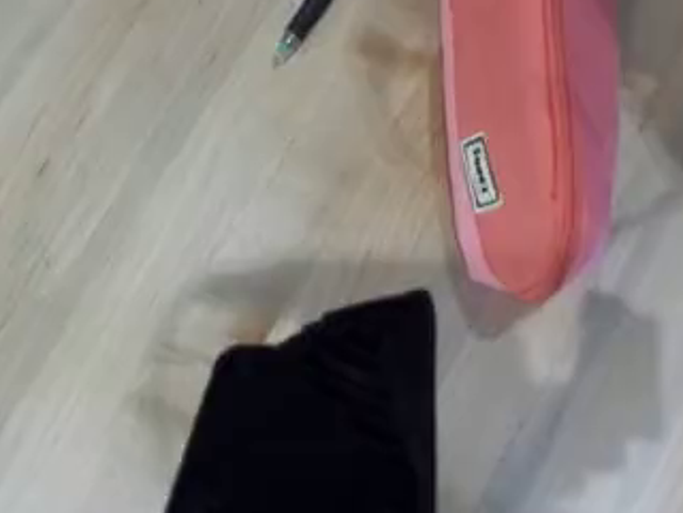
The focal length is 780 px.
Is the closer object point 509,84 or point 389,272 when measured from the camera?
point 509,84

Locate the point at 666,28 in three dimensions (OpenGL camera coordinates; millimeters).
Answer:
(186, 130, -426)

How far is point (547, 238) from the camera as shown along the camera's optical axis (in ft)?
1.116

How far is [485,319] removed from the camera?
0.411 metres

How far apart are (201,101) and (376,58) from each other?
98 mm

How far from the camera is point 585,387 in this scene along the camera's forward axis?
1.331 feet

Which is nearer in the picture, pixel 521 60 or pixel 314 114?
pixel 521 60

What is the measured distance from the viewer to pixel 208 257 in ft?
1.380

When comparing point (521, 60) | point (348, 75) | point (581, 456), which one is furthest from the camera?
point (348, 75)

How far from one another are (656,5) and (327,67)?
0.191m

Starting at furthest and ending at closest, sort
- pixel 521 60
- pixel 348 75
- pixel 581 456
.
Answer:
pixel 348 75, pixel 581 456, pixel 521 60

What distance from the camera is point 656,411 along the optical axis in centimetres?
40.3

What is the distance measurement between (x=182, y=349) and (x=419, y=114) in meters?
0.178

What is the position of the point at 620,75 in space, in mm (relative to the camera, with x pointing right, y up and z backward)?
(157, 102, -424)

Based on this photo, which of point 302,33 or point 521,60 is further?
point 302,33

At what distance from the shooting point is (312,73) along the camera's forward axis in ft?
1.410

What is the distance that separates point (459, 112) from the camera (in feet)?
1.260

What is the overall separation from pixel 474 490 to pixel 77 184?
0.263 m

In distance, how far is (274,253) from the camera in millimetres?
420

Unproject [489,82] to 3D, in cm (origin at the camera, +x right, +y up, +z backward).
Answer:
(7.0, 8.2, -36.2)

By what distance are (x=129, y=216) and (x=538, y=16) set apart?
233 mm

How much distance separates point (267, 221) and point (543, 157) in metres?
0.156

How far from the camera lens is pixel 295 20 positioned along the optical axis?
1.402 ft
